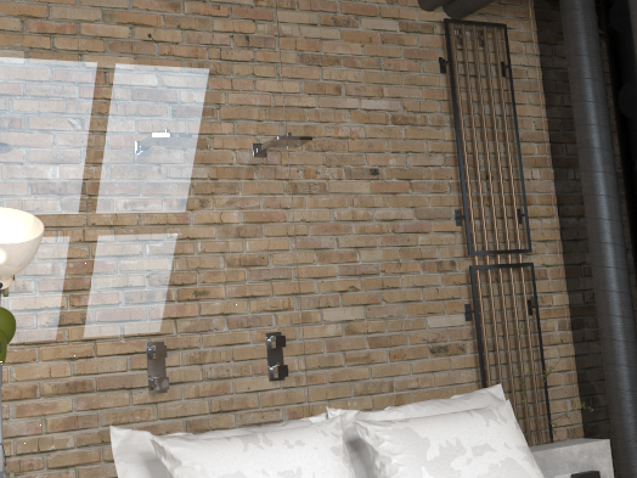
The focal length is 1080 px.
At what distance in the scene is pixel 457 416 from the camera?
424 cm

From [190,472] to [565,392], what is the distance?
2.14 m

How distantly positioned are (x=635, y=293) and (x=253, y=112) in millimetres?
2636

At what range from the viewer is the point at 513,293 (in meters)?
5.05

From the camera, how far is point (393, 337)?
186 inches

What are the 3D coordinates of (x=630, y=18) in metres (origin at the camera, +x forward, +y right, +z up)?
(5.94, 1.76, 1.25)

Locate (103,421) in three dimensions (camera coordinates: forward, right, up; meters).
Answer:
(4.14, -0.79, -0.68)

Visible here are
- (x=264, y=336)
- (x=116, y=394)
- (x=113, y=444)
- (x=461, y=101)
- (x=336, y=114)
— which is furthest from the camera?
(x=461, y=101)

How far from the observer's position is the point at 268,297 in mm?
4493

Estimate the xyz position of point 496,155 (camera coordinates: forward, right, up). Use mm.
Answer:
(5117, 855, 403)

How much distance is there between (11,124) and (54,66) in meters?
0.29

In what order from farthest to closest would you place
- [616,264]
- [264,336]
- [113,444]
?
[616,264], [264,336], [113,444]

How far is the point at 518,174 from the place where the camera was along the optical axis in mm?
5159

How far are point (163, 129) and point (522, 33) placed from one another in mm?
1954

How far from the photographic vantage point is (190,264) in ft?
14.3

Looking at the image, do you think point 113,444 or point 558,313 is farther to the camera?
point 558,313

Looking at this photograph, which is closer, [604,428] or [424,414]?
[424,414]

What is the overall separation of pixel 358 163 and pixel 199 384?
1.20 m

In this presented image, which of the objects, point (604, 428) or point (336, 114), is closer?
point (336, 114)

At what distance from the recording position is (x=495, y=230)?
16.6 ft

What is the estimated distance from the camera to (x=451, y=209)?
16.3ft

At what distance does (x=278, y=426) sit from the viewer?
13.6ft

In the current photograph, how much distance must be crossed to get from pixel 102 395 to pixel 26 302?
448mm
